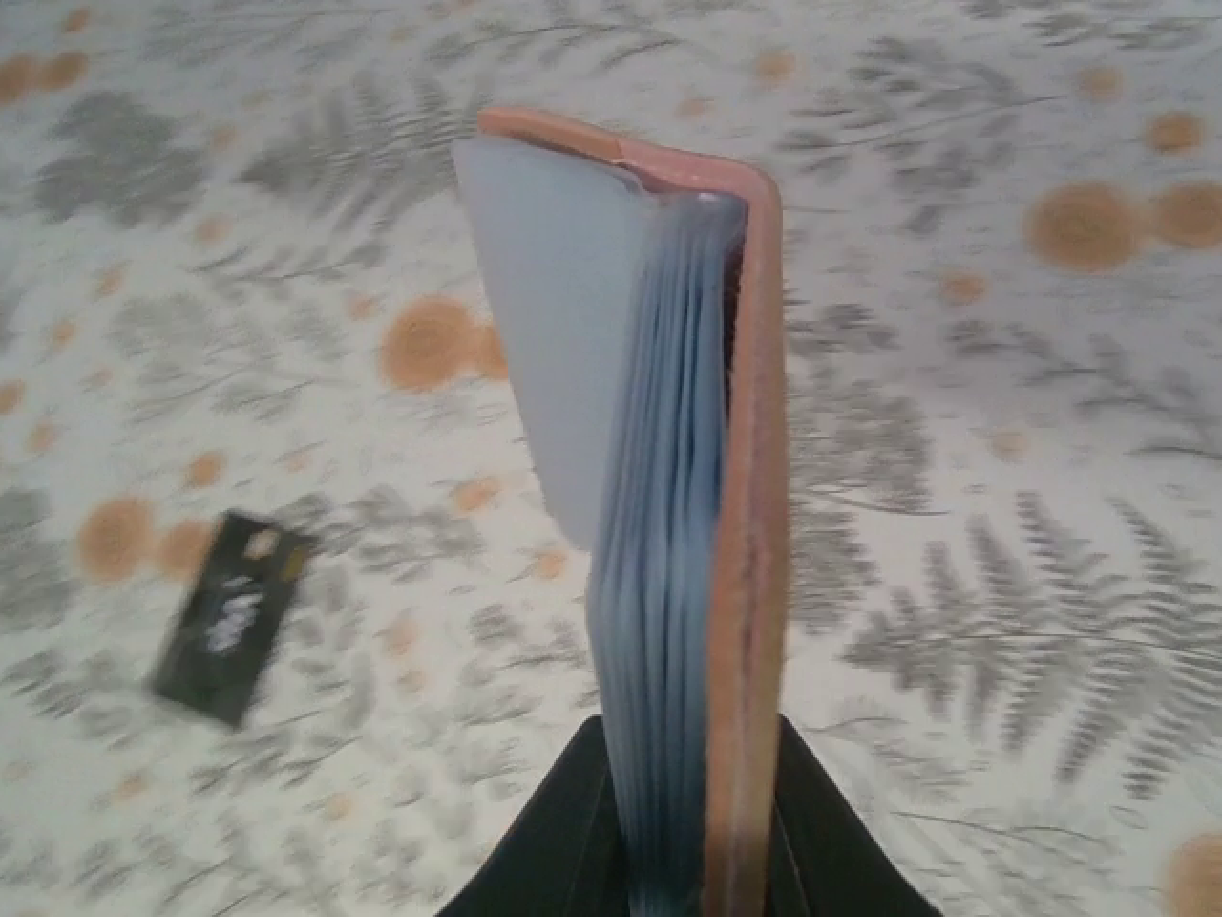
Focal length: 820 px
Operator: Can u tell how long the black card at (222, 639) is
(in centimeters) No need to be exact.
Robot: I'd say 8 cm.
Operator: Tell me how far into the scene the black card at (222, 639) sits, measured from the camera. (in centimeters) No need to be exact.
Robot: 35 cm from the camera.
